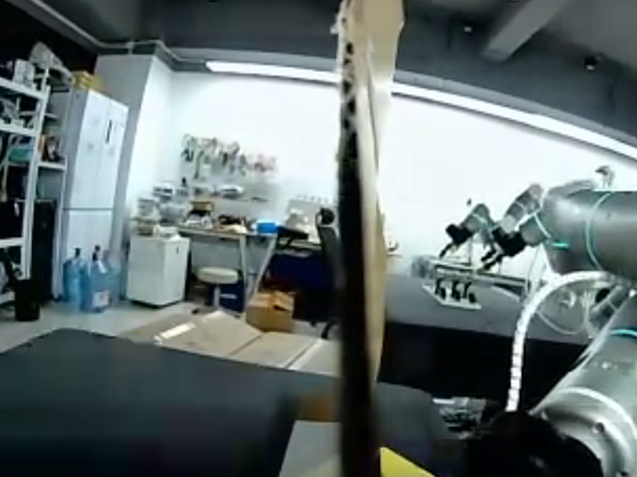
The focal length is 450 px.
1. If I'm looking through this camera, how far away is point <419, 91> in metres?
4.82 metres.
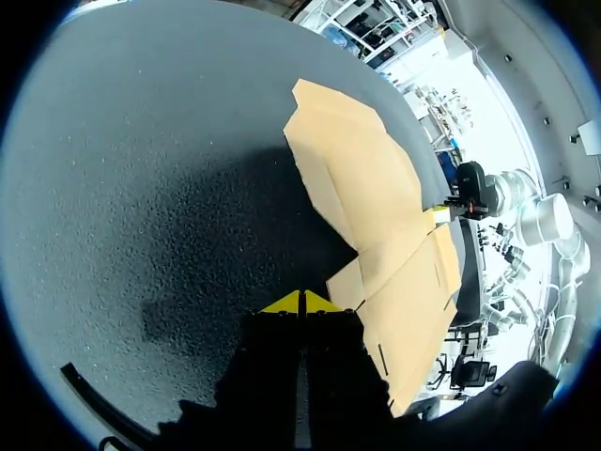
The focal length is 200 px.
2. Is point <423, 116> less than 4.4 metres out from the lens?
Yes.
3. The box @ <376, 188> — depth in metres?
0.19 metres.
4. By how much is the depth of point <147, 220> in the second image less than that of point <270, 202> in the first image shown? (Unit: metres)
4.90 metres.
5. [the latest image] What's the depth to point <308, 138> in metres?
0.15 metres.
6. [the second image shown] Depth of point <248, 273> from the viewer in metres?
0.10 metres.
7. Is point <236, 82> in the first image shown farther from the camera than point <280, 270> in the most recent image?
Yes.
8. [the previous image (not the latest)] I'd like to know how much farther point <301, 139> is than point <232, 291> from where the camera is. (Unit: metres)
0.86 metres.
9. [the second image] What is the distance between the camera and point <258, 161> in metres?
0.12 metres.
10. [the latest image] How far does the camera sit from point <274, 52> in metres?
0.17 metres.
